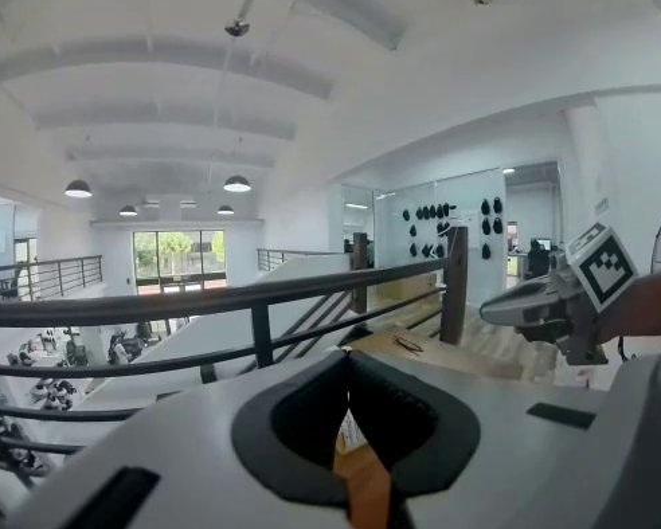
Prompt: What is the true 3D distance from pixel <425, 98> to pixel <208, 218>, in metres?
Response: 5.87

Prompt: Estimate the distance that separates pixel <473, 226> and pixel <190, 116>. Measure in metres.
Response: 5.55

Prompt: How far does pixel <391, 204> sit from pixel <409, 195>, in metres?
Response: 0.50

Prompt: Is pixel <190, 116> in excess of 2.2 metres from the lens? Answer yes or no.
Response: yes

